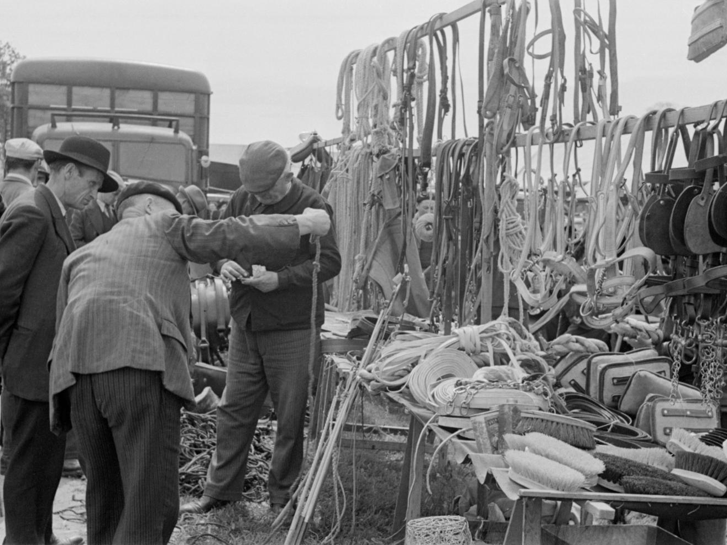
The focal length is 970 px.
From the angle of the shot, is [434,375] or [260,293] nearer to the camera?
[434,375]

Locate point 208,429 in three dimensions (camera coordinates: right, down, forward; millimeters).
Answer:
(-1019, 1032, 6357)

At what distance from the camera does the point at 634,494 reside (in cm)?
271

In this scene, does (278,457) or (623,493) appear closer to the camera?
(623,493)

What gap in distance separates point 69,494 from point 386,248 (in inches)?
92.2

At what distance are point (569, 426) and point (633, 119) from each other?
46.4 inches

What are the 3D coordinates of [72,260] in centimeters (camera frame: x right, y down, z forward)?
(-113, -5, 378)

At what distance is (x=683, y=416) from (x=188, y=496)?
312 centimetres

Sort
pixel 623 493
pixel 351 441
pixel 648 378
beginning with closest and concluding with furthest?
pixel 623 493 → pixel 648 378 → pixel 351 441

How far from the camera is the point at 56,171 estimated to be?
169 inches

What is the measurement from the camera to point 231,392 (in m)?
5.21

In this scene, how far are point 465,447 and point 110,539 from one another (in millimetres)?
1550

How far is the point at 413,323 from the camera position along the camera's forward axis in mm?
5387

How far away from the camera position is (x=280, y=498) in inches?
203

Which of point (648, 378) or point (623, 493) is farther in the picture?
point (648, 378)

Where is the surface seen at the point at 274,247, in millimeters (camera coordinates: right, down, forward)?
(-356, -98, 3869)

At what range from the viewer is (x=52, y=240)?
13.9 feet

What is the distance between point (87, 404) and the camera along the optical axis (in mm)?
3632

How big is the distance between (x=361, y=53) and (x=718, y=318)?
346 centimetres

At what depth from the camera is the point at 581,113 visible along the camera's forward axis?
406 cm

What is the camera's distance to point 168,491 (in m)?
3.72

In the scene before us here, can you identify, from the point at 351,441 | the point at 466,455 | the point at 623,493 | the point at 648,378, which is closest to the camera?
the point at 623,493

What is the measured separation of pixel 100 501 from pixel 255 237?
1185mm
